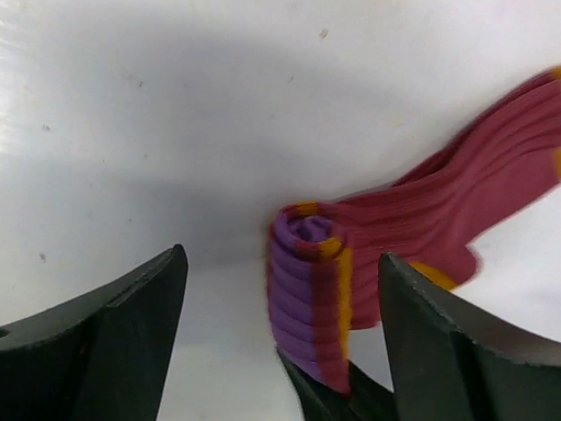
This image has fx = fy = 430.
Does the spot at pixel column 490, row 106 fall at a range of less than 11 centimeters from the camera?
no
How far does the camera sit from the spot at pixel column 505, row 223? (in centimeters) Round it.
~28 centimeters
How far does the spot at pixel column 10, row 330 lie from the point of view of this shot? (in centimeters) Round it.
~8 centimeters
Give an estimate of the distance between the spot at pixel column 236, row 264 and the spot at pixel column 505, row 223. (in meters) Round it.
~0.18 meters
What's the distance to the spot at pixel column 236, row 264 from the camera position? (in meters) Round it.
~0.21 meters
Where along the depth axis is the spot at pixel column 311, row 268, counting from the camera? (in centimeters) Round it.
~18 centimeters
